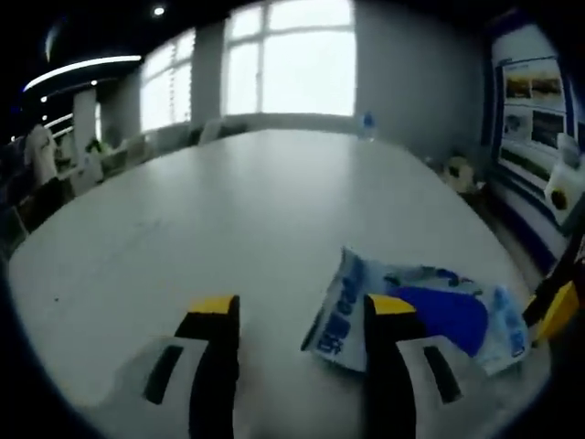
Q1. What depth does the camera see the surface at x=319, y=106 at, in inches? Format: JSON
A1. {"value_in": 76.1}

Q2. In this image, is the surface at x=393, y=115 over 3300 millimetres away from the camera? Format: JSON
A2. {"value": false}

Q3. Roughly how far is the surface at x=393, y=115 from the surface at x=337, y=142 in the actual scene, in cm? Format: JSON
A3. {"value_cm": 119.3}

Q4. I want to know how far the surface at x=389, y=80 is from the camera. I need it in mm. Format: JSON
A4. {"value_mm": 1500}

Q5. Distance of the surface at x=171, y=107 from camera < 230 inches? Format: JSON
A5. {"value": true}

